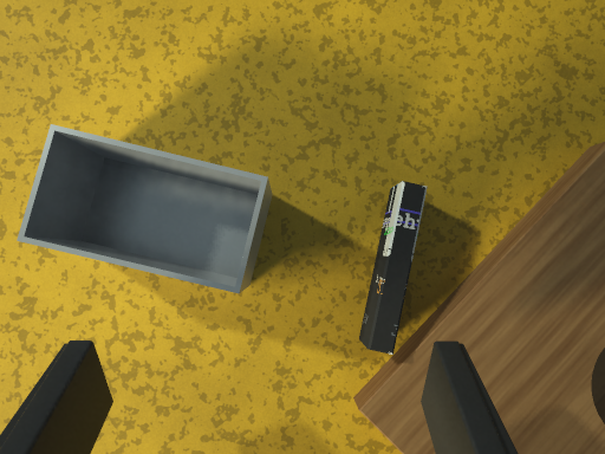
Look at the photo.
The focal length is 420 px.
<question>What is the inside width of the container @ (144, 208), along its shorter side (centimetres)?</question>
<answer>approx. 3.4 centimeters</answer>
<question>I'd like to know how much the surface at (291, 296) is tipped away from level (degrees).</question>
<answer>approx. 0°</answer>
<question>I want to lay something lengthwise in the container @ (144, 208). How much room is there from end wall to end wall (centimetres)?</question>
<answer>approx. 6.5 centimeters</answer>
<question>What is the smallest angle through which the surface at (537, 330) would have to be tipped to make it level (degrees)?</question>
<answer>approx. 0°</answer>
